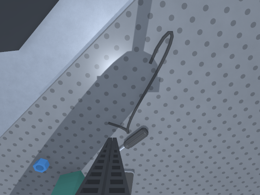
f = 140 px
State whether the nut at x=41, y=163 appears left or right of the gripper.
Left.
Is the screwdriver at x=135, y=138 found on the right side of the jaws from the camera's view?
Yes.
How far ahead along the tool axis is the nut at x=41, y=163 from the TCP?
9.5 centimeters.
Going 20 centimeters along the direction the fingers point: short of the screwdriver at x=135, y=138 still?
No.
